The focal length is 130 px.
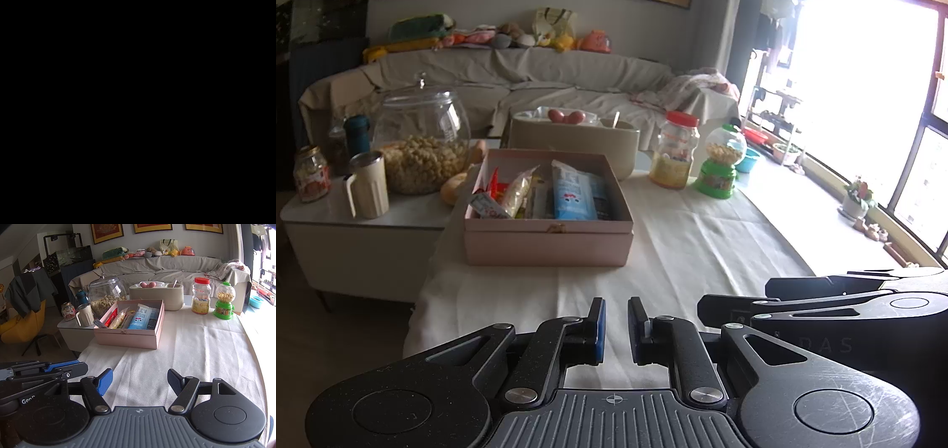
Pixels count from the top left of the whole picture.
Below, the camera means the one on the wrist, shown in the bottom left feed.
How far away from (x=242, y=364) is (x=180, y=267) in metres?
1.982

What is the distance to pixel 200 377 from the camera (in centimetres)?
27.2

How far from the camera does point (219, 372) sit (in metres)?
0.270

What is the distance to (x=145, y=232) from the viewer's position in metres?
1.702

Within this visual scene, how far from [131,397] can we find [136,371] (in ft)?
0.240

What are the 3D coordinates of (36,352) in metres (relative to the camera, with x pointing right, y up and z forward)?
(-1.431, -0.169, 1.347)

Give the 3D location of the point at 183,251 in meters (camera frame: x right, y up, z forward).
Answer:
(0.725, 1.483, 1.668)

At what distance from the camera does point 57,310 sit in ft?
8.126

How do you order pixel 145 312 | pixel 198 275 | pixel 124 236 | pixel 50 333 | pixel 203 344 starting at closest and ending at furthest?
pixel 203 344 → pixel 145 312 → pixel 50 333 → pixel 198 275 → pixel 124 236

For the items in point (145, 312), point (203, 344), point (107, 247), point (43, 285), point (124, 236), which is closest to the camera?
point (203, 344)

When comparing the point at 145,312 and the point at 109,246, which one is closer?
the point at 145,312

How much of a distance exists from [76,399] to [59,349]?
54.07 inches

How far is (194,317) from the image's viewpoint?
18.74 inches

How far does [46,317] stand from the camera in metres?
2.241

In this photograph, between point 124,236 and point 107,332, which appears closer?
point 107,332

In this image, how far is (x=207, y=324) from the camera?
0.430 m

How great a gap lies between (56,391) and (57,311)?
303.6 centimetres

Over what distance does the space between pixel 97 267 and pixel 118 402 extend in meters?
2.595

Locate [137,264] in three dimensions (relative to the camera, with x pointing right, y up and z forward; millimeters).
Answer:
(-46, 1316, 1945)

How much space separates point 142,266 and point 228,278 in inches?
54.90

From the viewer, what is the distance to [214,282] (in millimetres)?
1269

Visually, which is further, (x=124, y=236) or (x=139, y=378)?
(x=124, y=236)

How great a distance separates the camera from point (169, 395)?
253mm
